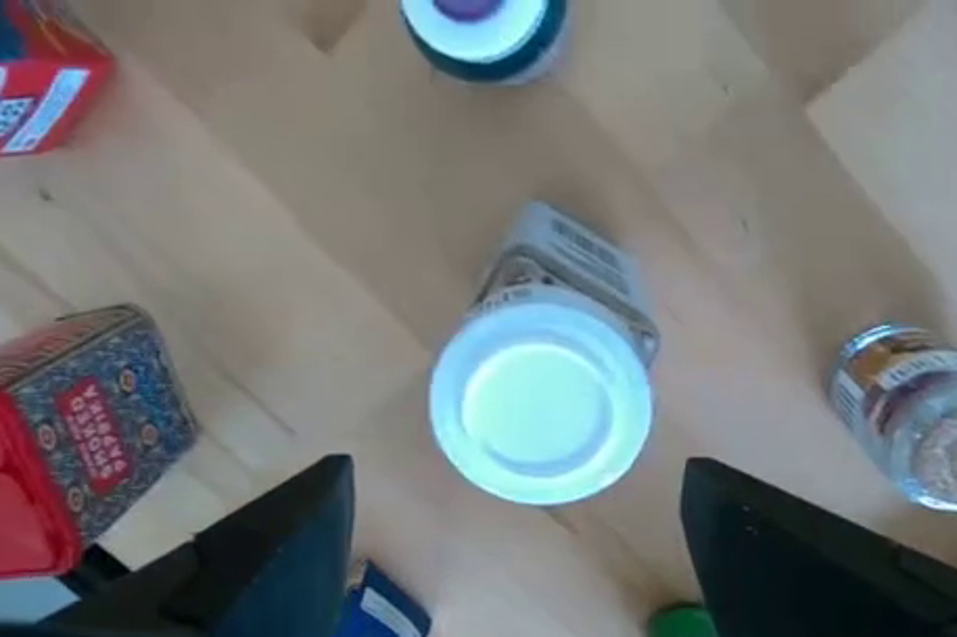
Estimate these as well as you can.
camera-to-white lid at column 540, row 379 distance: 133 mm
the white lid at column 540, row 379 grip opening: 44 mm
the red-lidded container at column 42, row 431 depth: 203 mm
